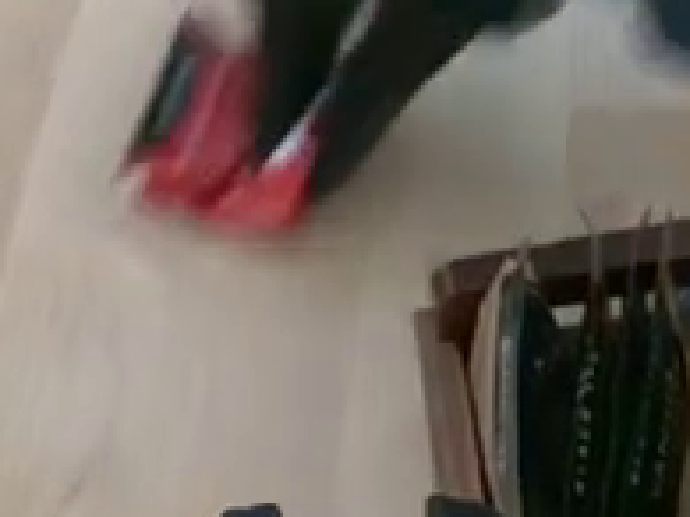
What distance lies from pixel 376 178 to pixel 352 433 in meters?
0.07

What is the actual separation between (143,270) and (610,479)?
138mm

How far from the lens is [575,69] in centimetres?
30.1

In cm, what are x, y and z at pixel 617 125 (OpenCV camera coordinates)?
(6.6, -3.2, 29.1)

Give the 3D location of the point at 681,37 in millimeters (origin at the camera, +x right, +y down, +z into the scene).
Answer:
(63, -42, 227)

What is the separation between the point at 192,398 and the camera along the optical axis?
0.872 feet

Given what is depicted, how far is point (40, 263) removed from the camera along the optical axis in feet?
0.95

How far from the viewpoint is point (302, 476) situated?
25.3cm

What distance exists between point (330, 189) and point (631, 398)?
4.36 inches

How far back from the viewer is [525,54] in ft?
1.00

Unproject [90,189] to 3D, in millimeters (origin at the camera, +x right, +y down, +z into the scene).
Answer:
(-68, -18, 300)

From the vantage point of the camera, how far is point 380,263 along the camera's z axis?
279mm

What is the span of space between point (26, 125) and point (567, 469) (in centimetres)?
18.9

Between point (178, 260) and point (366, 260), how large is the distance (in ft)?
0.15

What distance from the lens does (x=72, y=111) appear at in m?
0.31

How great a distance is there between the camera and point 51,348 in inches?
10.90

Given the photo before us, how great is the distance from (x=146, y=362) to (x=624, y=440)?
123mm

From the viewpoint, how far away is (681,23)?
0.745ft
